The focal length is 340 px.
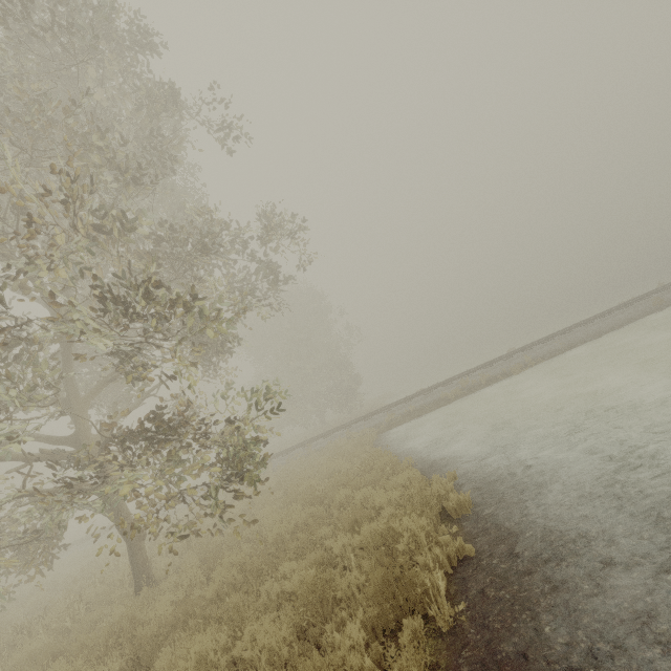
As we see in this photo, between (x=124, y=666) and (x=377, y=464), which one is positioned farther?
(x=377, y=464)

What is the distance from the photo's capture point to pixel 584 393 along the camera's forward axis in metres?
10.8

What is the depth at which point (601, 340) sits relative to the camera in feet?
62.7

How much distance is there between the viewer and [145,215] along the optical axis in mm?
6691

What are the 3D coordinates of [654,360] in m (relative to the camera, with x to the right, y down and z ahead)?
(11.08, 0.86, 11.65)

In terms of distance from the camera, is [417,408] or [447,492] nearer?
[447,492]

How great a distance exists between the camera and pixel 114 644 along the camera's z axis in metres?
5.73

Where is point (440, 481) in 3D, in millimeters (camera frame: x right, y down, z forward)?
(2349, 3261, 7480)

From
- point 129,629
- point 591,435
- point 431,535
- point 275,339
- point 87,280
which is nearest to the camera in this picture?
point 431,535

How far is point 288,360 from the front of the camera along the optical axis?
2875 centimetres

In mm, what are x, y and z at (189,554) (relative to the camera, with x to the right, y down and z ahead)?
(-3821, 5711, 8766)

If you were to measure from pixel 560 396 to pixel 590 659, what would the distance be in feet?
34.7

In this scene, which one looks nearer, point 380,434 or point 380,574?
point 380,574

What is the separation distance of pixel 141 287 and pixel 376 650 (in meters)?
5.18

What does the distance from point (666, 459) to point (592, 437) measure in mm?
1903

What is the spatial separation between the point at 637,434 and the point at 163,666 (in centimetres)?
871

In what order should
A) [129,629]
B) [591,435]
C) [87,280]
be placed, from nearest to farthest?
[129,629], [591,435], [87,280]

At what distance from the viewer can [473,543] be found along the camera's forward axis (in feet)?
16.5

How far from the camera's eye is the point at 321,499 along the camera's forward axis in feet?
30.3

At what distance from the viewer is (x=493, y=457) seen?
8203mm

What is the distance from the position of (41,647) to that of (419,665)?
8895 mm

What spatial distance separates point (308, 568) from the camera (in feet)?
17.2

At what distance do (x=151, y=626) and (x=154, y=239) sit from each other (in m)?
7.66
